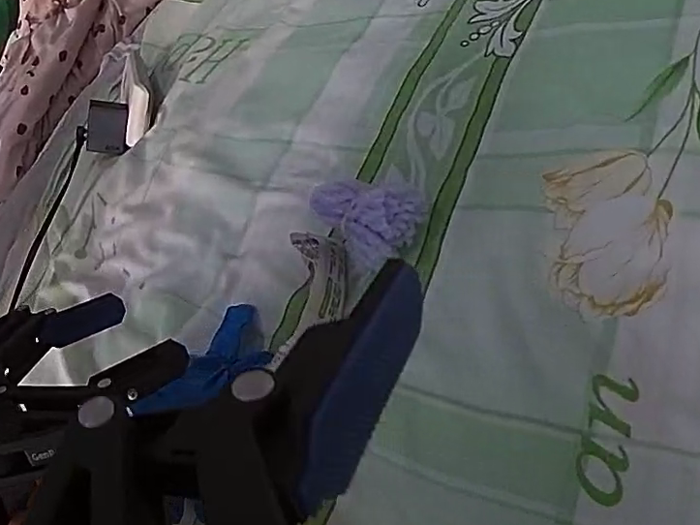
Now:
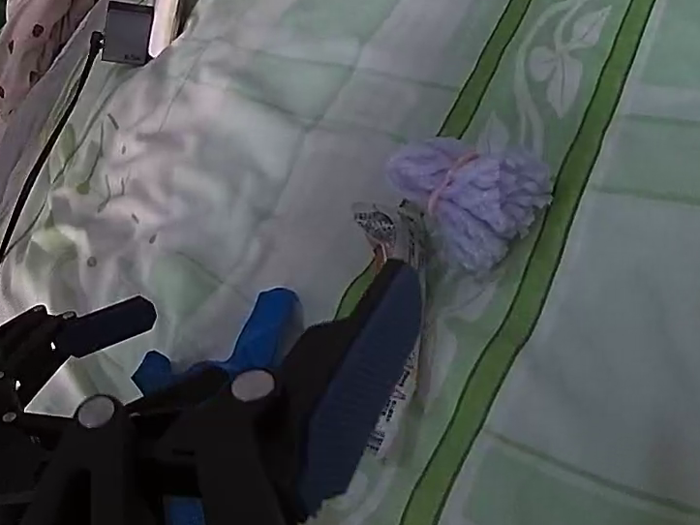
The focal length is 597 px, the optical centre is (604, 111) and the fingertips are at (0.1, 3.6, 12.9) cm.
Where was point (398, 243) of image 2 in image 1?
[322, 258]
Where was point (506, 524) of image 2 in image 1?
[397, 442]
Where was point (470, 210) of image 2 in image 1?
[367, 225]
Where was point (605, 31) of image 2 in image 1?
[471, 95]
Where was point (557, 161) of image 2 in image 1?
[434, 191]
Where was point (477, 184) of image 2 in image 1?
[371, 206]
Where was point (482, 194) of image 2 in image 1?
[374, 212]
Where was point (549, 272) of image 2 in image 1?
[430, 269]
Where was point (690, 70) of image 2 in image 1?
[529, 116]
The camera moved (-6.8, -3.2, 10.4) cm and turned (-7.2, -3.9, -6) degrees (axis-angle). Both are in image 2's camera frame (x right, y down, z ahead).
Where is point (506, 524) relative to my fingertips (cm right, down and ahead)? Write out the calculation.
Match in image 1: (397, 442)
Lens distortion: too large to triangulate
Depth ≈ 18.8 cm
Right of the camera ≈ -3.8 cm
Down from the camera ≈ 16.0 cm
Offset = (right, down, depth) − fingertips = (-3.8, 16.0, 18.8) − (0.1, 3.6, 12.9) = (-3.9, 12.4, 5.9) cm
Between the fingers? no
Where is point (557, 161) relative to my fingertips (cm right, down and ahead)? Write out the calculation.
Match in image 1: (434, 191)
Lens distortion: too large to triangulate
Depth ≈ 30.7 cm
Right of the camera = (x − centre x) × depth / focal length = (557 − 604) × 30.7 / 597 = -2.4 cm
Down from the camera = (y − centre y) × depth / focal length = (161 − 111) × 30.7 / 597 = 2.6 cm
Offset = (right, down, depth) − fingertips = (-2.4, 2.6, 30.7) − (0.1, 3.6, 12.9) = (-2.5, -1.0, 17.8) cm
Between the fingers? no
